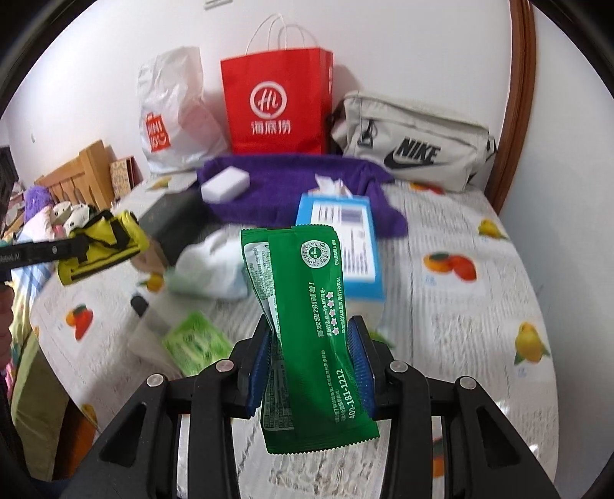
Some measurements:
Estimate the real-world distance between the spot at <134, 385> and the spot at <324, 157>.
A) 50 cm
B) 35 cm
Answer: A
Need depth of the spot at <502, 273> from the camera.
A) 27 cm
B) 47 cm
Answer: A
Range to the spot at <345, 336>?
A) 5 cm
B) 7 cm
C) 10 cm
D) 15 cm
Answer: C
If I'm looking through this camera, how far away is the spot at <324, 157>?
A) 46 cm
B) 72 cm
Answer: A
